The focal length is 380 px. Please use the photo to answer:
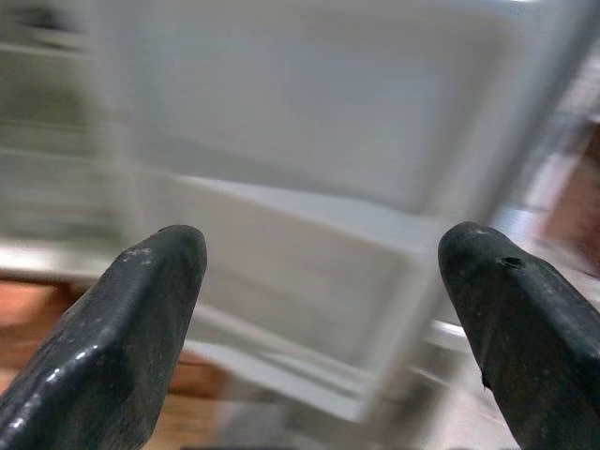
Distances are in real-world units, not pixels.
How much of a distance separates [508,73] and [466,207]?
0.364 ft

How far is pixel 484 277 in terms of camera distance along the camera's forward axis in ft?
0.27

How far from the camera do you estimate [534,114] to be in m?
0.26

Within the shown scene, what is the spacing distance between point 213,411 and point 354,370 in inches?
20.86

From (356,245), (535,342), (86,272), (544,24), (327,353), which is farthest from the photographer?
(86,272)

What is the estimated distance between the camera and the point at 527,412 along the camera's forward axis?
2.74 inches

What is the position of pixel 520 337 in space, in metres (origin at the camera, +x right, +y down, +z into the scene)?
(0.040, 0.020, 0.069)

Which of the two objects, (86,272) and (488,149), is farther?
(86,272)

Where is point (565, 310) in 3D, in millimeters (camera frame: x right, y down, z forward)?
(43, 14, 62)

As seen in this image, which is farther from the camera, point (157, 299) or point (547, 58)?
point (547, 58)

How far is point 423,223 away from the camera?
0.35 metres

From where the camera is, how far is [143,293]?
0.214 feet

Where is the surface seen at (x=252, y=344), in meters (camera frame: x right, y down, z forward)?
(-0.070, 0.165, 0.534)

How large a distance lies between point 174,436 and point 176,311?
92.7 cm

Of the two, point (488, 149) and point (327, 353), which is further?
point (327, 353)

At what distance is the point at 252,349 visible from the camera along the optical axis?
53.9 cm

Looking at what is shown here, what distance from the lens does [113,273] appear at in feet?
0.23

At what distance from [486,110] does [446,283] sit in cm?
21.1

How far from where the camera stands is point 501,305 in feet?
0.25

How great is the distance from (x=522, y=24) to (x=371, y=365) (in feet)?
1.31

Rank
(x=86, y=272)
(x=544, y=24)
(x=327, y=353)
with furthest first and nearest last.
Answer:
(x=86, y=272)
(x=327, y=353)
(x=544, y=24)

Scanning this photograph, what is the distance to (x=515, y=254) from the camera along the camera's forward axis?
77 mm

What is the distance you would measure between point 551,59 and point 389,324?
0.30 m
